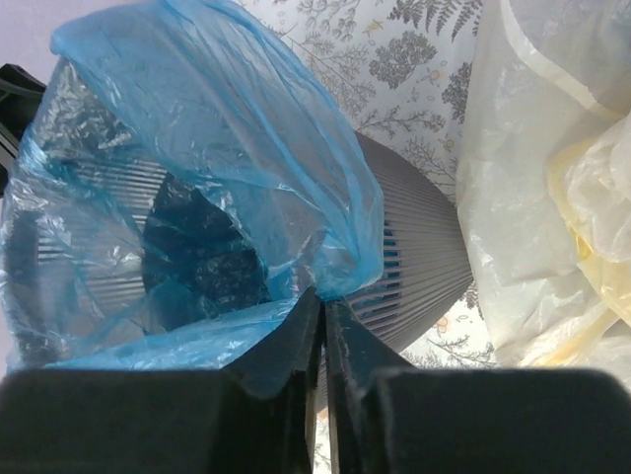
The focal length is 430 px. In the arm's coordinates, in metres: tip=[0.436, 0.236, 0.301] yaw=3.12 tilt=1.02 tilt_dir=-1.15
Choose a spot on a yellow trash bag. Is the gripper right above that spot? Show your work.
Yellow trash bag: pixel (595, 197)
Going straight down, the gripper lands at: (495, 265)
Error right in the image: about 0.070 m
Error up in the image: about 0.046 m
Image right, in the arm's axes = (cos(yaw), sin(yaw)) = (cos(3.12), sin(3.12)) = (-1.000, 0.022)
Image up, in the arm's axes = (-sin(yaw), cos(yaw)) = (-0.022, -1.000)
Move = error right * image right + error up * image up = 0.070 * (-1.000, 0.022) + 0.046 * (-0.022, -1.000) = (-0.071, -0.044) m
Goal = tip + move = (0.436, 0.236) + (-0.071, -0.044) = (0.365, 0.192) m
Distance to move = sqrt((-0.071)^2 + (-0.044)^2) = 0.084 m
Lined up (within 0.02 m)? 0.084 >= 0.02, so no
